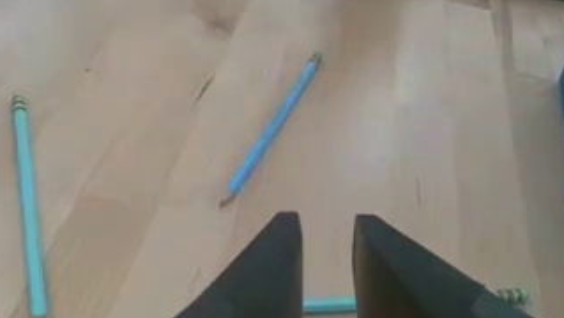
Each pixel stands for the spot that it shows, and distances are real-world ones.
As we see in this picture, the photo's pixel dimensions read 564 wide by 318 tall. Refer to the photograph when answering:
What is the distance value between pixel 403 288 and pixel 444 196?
1.067 feet

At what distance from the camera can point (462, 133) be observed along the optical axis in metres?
0.438

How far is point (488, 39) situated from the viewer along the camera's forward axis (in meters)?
0.544

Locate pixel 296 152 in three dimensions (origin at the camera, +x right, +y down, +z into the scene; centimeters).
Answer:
(0.9, -0.4, 39.4)

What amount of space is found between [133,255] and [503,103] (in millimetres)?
324

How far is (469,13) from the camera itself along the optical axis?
0.576m

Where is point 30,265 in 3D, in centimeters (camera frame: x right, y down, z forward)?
(-13.1, 5.6, 29.6)

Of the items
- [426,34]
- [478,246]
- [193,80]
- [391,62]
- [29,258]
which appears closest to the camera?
[29,258]

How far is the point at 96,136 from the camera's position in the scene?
1.233 feet

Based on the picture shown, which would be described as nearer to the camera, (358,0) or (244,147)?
(244,147)

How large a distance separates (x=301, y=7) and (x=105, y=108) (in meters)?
0.223

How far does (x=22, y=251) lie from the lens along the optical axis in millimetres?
306

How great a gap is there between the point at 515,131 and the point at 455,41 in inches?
4.83

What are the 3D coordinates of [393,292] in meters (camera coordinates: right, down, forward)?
(0.015, 0.018, 0.079)

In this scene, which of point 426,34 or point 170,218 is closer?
point 170,218

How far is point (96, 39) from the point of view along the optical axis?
45.2 centimetres

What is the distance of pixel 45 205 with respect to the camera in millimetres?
330

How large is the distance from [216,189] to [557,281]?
0.709 ft

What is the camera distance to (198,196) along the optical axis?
0.353 metres

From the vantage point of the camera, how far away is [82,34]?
0.455m

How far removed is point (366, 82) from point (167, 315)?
0.258 metres

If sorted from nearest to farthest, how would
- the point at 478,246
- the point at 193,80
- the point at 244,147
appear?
the point at 478,246 → the point at 244,147 → the point at 193,80
